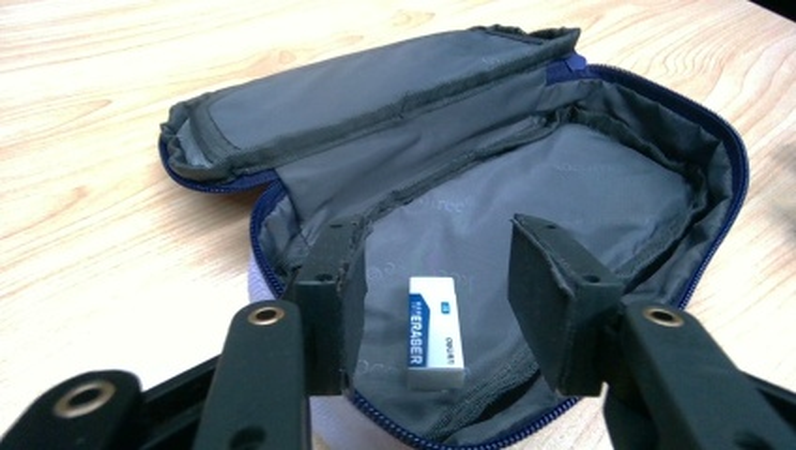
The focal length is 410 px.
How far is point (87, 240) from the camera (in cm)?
17.6
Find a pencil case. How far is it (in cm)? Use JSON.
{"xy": [524, 188], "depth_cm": 20.6}
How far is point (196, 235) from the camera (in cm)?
18.3
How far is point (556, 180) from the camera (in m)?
0.210
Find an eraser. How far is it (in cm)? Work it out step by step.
Location: (434, 330)
Edge pixels: (435, 278), (435, 389)
Apparent span = 389 - 278 = 111 px
True span ≈ 3.9 cm
Distance from the camera = focal length · true span / apparent span = 410 · 3.9 / 111 = 14.4 cm
